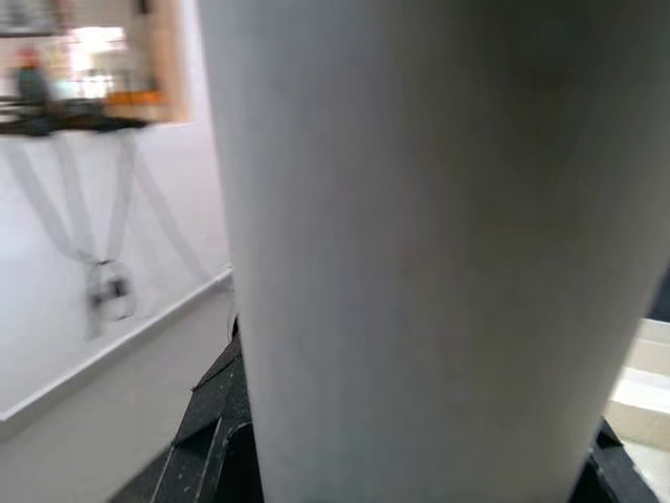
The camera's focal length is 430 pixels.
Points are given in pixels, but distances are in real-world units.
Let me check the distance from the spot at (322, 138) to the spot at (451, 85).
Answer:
1.4cm.
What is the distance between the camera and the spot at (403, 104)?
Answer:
4.3cm.
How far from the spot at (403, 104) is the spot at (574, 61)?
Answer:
1.7cm.
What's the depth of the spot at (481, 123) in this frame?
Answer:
4.3cm.
